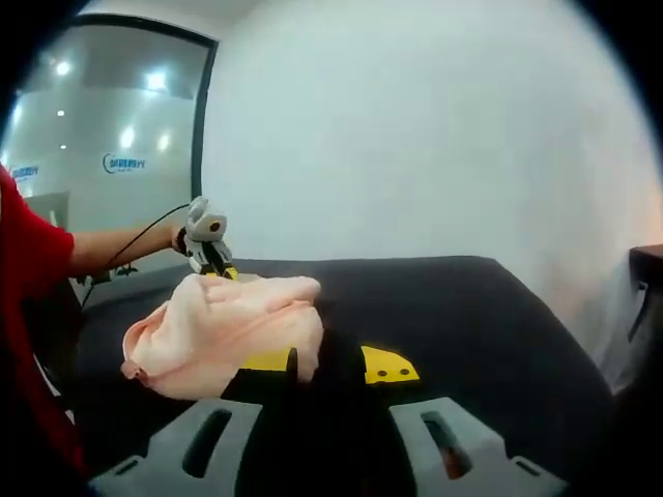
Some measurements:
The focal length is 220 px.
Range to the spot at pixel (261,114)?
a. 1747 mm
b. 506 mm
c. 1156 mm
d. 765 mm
d
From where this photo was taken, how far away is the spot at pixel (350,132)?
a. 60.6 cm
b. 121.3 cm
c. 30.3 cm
a
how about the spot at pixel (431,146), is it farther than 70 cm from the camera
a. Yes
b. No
b
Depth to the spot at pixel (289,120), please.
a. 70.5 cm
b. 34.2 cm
a
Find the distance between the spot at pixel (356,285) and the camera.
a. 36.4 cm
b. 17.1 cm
a
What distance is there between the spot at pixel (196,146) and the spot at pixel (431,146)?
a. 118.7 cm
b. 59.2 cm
a
